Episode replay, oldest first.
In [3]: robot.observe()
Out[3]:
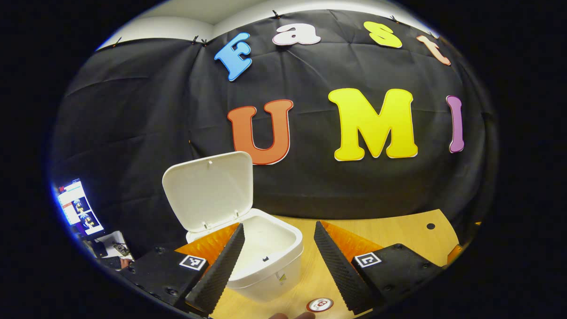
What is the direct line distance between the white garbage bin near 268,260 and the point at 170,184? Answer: Around 22.1 centimeters
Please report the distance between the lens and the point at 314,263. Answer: Around 36.5 centimeters
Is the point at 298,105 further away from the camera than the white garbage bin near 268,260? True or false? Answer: True
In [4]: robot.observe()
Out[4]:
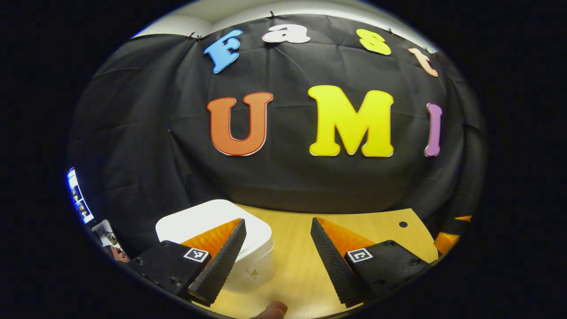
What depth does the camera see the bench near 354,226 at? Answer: Around 53.8 centimeters
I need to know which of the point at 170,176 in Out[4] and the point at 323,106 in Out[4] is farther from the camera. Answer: The point at 170,176 in Out[4]
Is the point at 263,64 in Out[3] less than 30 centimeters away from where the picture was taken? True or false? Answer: False
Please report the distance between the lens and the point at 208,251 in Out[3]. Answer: Around 7.9 centimeters
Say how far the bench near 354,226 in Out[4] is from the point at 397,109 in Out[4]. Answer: Around 64.1 centimeters
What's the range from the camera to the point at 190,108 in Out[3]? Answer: Around 73.1 centimeters
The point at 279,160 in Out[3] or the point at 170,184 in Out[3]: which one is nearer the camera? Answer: The point at 170,184 in Out[3]
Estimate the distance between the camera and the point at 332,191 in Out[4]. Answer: Around 54.0 centimeters
